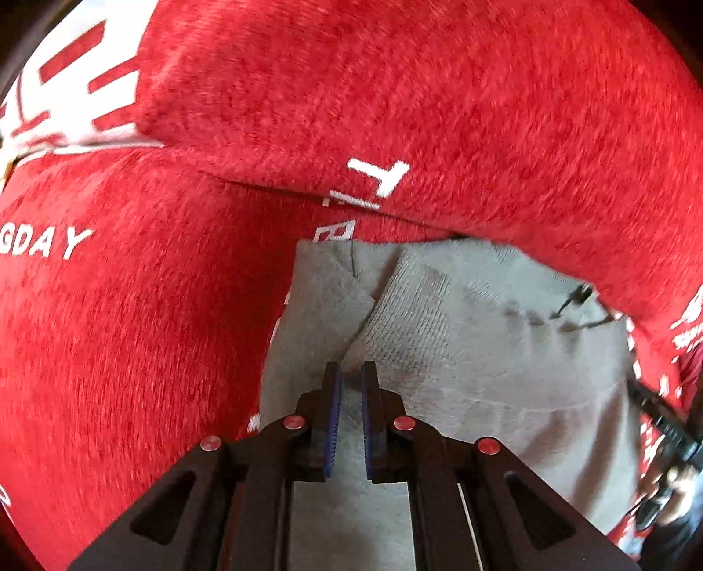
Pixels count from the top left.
I'd like the distance from the camera to the surface at (543, 261). In centimeters, please. Tell me briefly.
Answer: I'd estimate 21.1 cm.
Estimate the camera's range to the surface at (531, 246). In centimeters, please. Tell me briefly.
Answer: The depth is 19.8 cm.
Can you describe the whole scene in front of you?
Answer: A grey garment lies on a fuzzy red cloth printed with white lettering. My dark gripper fingers reach in from the bottom edge, pointing at the garment. At the right edge, another dark gripper-like tool is at the garment, with part of a hand near it.
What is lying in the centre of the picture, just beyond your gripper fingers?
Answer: It is a grey piece of clothing that looks folded or bunched up.
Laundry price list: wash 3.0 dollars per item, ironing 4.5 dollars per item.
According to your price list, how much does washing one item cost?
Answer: Washing one item costs 3.0 dollars.
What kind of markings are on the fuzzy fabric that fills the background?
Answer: It has white printed letters on it.
Say the depth of the grey garment at pixel (462, 352). In centimeters, please. Tell me briefly.
Answer: That's 16.0 cm.
